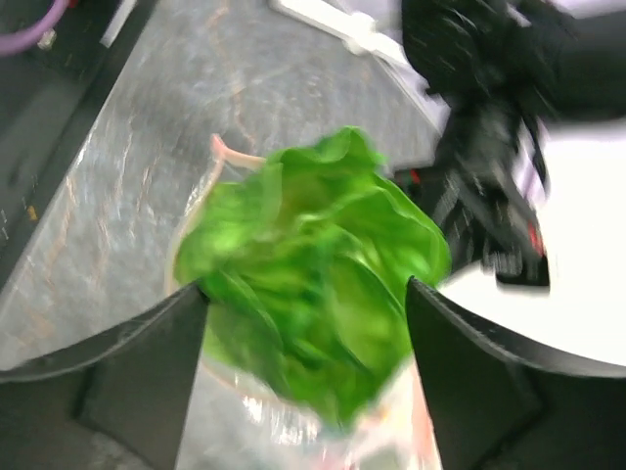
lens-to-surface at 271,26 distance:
20.7 inches
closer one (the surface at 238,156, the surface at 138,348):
The surface at 138,348
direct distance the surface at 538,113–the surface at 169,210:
14.5 inches
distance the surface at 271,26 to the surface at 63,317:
17.4 inches
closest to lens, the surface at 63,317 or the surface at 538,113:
The surface at 538,113
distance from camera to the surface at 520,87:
9.4 inches
